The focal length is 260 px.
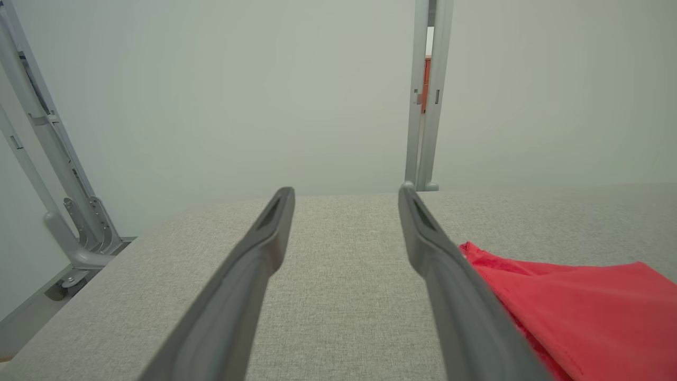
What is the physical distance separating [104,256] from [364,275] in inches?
36.10

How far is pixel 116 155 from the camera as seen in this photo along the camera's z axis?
0.75m

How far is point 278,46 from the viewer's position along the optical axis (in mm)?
622

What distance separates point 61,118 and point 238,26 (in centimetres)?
59.6

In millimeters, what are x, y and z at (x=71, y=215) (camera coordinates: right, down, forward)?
(-852, 107, 781)

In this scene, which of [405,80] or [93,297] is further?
[405,80]

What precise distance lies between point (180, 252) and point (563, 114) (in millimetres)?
914

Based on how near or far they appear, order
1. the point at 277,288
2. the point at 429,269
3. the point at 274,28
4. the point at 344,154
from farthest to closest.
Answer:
the point at 344,154 → the point at 274,28 → the point at 277,288 → the point at 429,269

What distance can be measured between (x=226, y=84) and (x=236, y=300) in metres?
0.71

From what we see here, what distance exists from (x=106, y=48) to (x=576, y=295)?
98.5 centimetres

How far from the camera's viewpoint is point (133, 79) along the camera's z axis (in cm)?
65.4

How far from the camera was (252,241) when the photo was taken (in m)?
0.08

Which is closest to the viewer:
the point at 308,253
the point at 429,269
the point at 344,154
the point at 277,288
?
the point at 429,269

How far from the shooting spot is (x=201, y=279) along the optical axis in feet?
0.96

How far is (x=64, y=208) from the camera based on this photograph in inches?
30.15

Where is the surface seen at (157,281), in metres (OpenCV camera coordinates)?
(-0.214, 0.119, 0.298)

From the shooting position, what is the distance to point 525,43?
0.60 metres

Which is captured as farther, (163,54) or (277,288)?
(163,54)

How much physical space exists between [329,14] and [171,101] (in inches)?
18.48

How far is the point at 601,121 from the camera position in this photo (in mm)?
672

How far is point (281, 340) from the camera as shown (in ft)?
0.74

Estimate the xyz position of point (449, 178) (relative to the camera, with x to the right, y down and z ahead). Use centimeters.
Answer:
(32.7, -1.0, 76.1)
